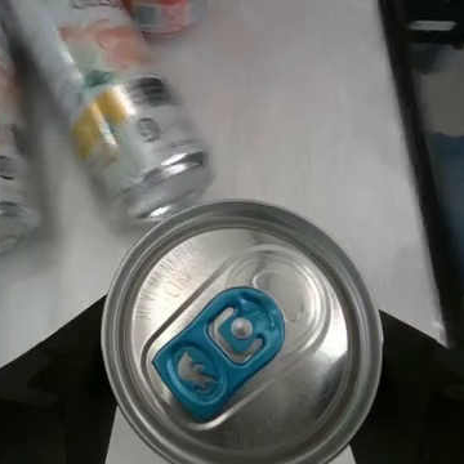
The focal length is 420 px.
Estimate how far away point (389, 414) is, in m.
0.069
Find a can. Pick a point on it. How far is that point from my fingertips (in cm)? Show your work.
Where the fingertips would meet: pixel (213, 309), depth ≈ 11.0 cm
Can: pixel (244, 339), depth ≈ 7.6 cm
Ahead = object depth − fingertip depth = 7.6 − 11.0 = -3.4 cm
Right of the fingertips ≈ 0.2 cm
Down from the fingertips ≈ 0.0 cm
Total distance = √(ahead² + right² + down²) = √((-3.4)² + 0.2² + 0.0²) = 3.4 cm
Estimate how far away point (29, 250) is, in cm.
21.7
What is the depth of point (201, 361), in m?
0.075
